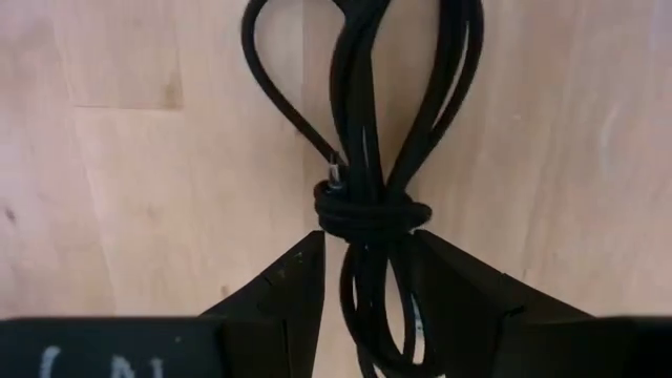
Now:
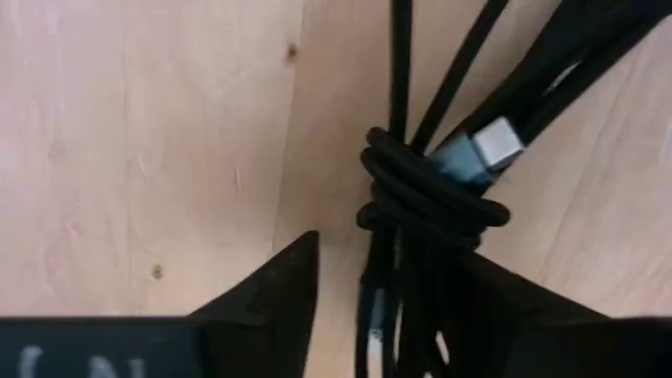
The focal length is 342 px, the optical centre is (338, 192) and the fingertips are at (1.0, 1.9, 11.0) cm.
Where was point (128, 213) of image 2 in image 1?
[201, 253]
